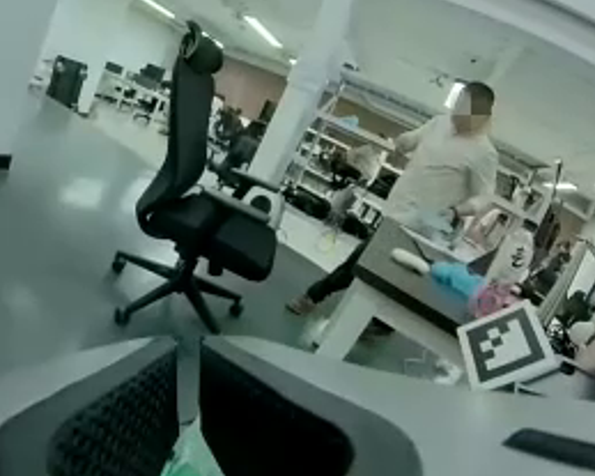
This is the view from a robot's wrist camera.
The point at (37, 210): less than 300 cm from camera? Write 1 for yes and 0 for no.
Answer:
1
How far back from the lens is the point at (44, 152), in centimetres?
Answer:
It's roughly 204 cm from the lens.
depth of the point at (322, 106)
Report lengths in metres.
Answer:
Estimated at 2.96 m.
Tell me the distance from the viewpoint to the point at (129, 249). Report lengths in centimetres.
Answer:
Maybe 164 cm.
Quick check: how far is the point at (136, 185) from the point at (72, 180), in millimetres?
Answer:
About 601 mm, straight-line.
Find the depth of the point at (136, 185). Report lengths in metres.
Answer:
Somewhere near 2.48 m.
